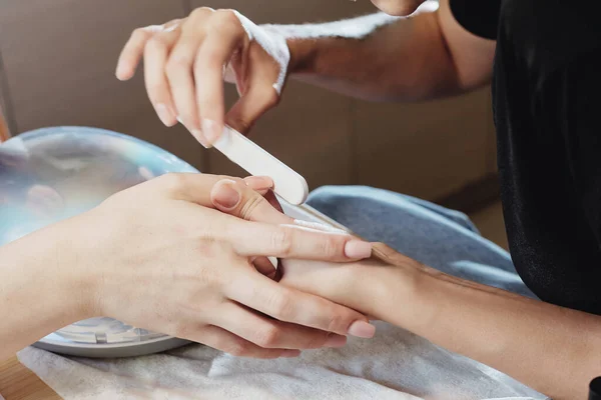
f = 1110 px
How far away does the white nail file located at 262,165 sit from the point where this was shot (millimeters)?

617

